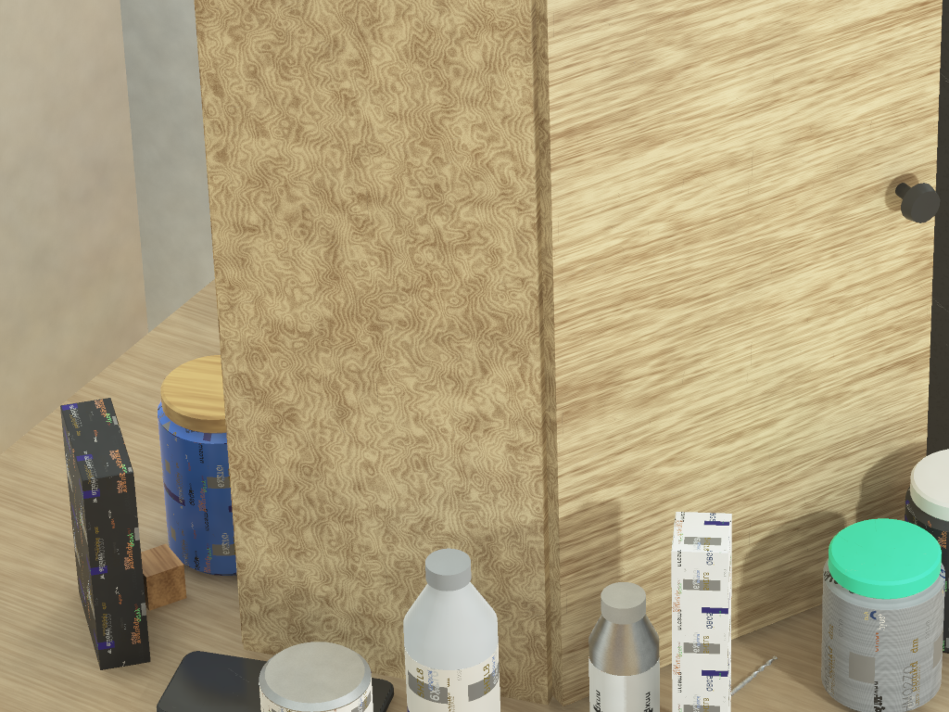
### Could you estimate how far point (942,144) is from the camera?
11.1 ft

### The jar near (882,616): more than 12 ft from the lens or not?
no

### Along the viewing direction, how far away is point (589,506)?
9.3 ft

